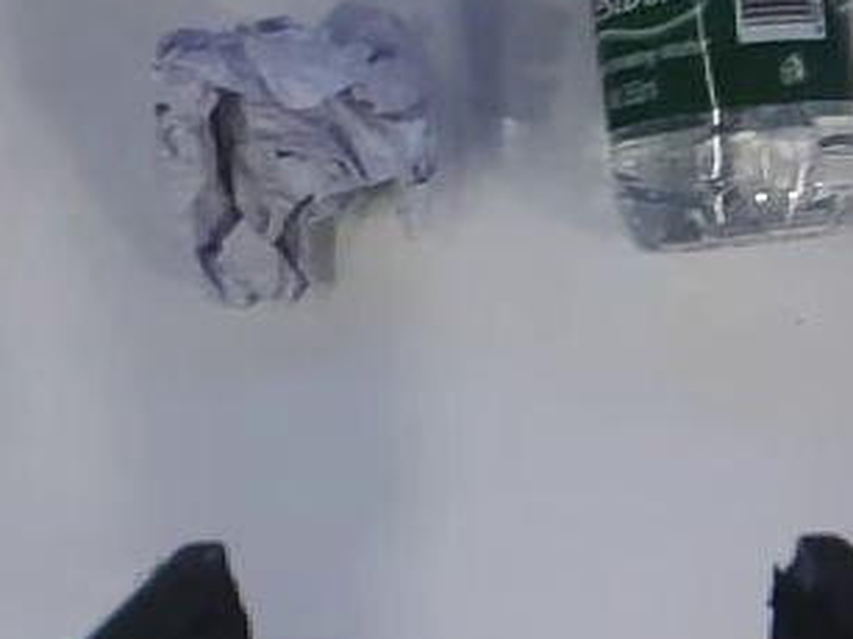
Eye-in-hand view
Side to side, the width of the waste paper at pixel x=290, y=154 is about 6 centimetres.
